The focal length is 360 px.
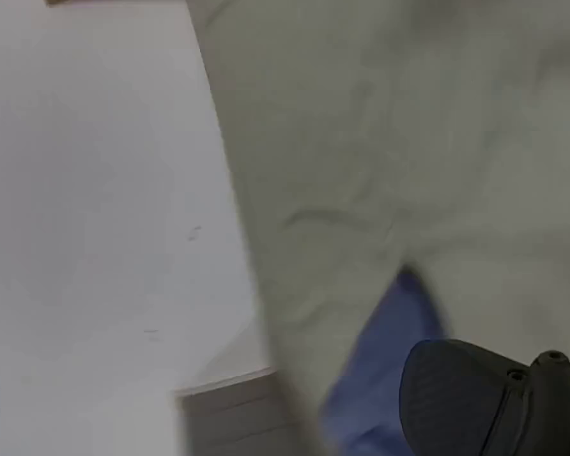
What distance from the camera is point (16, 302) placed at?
1000 mm

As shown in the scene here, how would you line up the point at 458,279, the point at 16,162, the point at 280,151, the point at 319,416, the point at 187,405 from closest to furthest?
the point at 458,279 → the point at 280,151 → the point at 319,416 → the point at 16,162 → the point at 187,405

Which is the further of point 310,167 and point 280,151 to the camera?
point 280,151

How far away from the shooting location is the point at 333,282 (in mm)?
547

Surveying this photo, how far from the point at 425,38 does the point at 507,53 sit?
71 mm

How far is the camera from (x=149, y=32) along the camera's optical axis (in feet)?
3.466

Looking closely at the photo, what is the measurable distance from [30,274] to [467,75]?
127.8 cm

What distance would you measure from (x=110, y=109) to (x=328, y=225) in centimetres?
90.8

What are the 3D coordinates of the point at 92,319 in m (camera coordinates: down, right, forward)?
(0.334, -0.637, 1.105)

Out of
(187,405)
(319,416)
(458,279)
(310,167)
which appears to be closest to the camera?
(458,279)

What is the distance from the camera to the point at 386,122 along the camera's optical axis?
1.051 feet

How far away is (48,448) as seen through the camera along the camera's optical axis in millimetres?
1092

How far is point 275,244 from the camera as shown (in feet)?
2.513

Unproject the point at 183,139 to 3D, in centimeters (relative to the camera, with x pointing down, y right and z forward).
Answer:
(-29.3, -33.4, 114.7)

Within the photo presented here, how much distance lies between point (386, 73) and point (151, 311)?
1.122 meters

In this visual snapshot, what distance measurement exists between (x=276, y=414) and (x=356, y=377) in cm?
67.8

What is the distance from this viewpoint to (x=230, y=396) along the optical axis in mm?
1210

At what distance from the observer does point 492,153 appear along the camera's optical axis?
0.227m

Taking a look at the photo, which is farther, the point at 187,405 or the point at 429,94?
the point at 187,405

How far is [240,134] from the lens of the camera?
0.746 meters

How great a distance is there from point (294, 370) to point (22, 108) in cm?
117.4

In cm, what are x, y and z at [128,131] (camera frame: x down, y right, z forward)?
(-31.1, -50.5, 107.8)

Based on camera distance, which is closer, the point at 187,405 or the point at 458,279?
the point at 458,279
